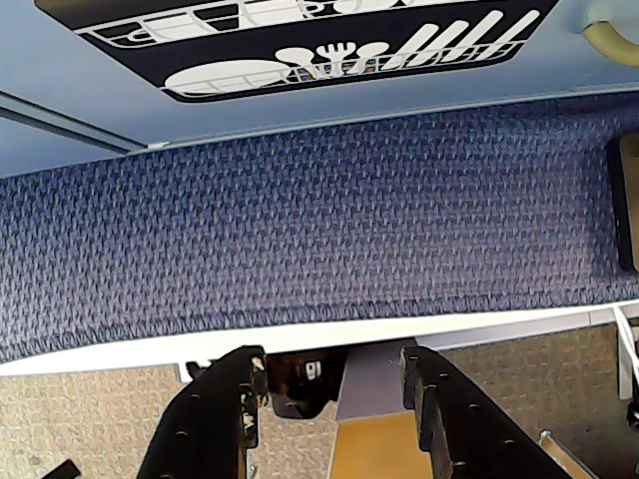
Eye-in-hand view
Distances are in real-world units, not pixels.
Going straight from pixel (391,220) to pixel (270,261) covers 53mm.
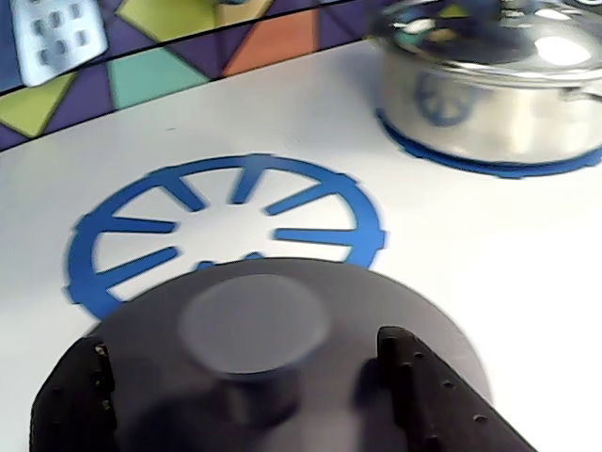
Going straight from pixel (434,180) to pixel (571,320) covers 78mm.
